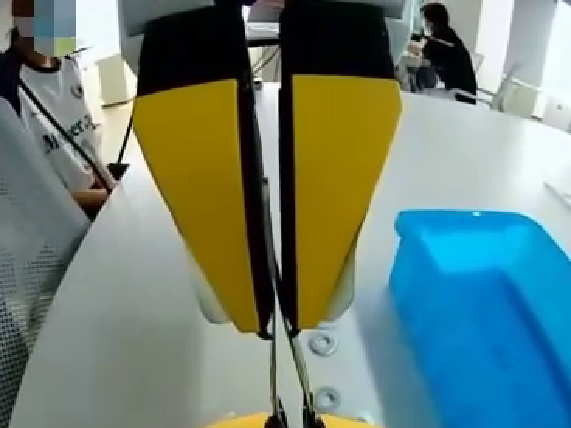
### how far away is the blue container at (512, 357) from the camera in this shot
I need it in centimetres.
Roughly 15.1 cm.

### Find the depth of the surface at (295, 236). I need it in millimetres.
Roughly 56 mm.

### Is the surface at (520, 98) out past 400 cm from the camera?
No.

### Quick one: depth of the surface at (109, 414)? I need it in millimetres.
Roughly 125 mm.

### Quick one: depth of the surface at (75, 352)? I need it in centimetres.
Roughly 15.4 cm.

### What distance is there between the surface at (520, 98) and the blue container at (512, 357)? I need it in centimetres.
Roughly 329.4 cm.

